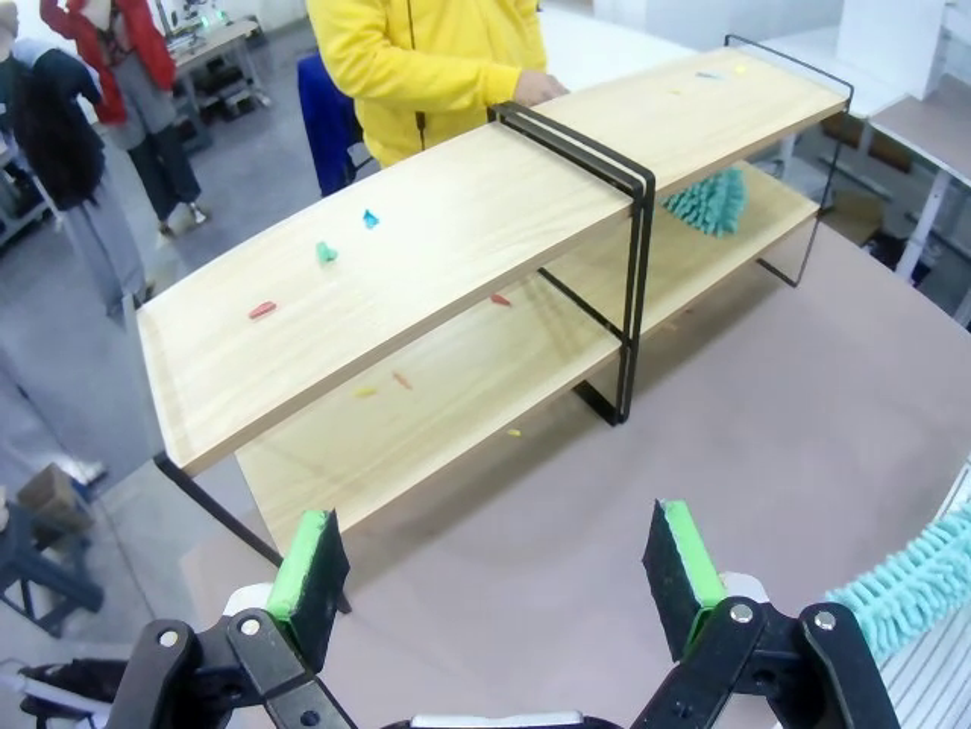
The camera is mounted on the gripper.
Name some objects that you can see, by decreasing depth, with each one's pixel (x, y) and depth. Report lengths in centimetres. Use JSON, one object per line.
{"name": "cardboard box", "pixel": [857, 216], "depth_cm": 194.1}
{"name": "cardboard box", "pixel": [52, 495], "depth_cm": 136.9}
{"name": "blue chair", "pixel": [333, 128], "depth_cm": 134.8}
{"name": "dark stool", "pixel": [26, 535], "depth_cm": 121.9}
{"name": "blue small object", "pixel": [715, 204], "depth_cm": 62.0}

